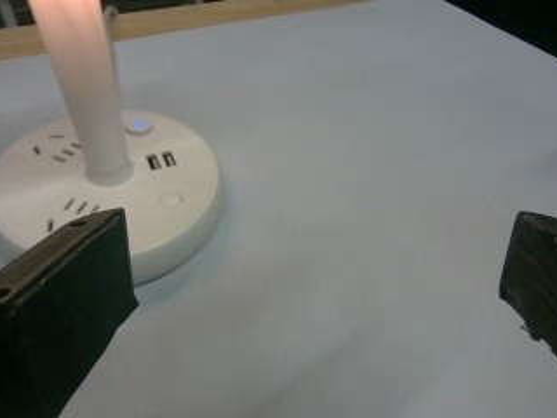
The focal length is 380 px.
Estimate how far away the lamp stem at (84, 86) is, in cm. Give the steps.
Actual size ≈ 2.2 cm
Endpoints: (64, 94), (116, 75)
Size in pixels = √((116 − 64)² + (94 − 75)²) = 55 px
Distance from the camera = focal length × actual size ÷ size in pixels = 380 × 2.2 ÷ 55 = 15.2 cm
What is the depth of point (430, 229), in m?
0.251
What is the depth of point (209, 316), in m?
0.188
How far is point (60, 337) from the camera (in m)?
0.066
